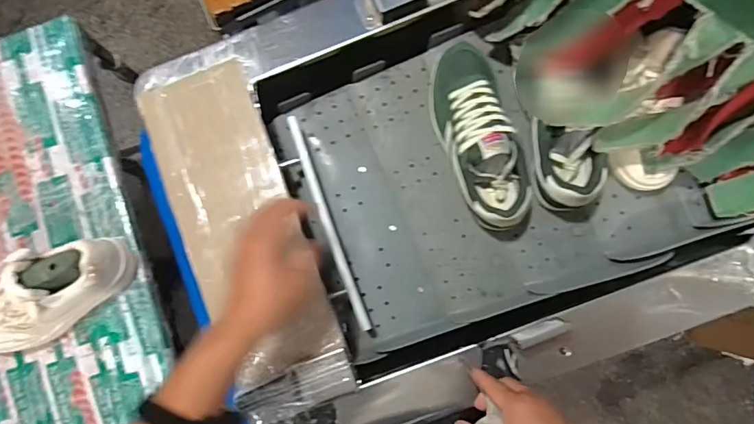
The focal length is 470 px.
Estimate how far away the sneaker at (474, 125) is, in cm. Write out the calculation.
Edge pixels: (445, 50), (514, 229)
Real size across the view ≈ 25.8 cm
Size in pixels = √((514 - 445)² + (229 - 50)²) = 192 px
Distance from the camera = focal length · real size / size in pixels = 470 · 25.8 / 192 = 63.2 cm
